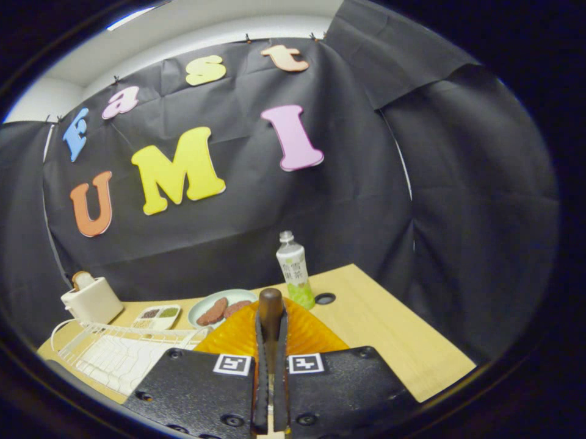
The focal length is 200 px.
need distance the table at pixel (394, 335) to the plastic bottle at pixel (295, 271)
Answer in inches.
10.0 in
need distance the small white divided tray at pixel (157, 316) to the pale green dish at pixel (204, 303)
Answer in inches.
6.8 in
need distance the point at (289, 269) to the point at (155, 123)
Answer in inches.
31.8 in
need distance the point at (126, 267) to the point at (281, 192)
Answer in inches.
29.6 in
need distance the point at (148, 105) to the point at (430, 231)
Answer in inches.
52.6 in
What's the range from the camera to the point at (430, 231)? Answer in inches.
25.4 in
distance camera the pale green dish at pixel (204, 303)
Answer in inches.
19.4 in
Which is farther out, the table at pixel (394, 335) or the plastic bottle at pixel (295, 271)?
the plastic bottle
